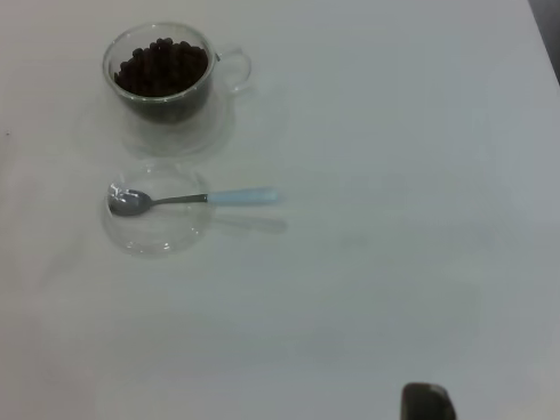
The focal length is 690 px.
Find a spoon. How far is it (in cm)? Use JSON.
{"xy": [127, 202], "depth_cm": 56.3}
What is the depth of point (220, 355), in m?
0.499
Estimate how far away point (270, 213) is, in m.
0.562
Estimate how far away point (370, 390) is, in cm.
48.3
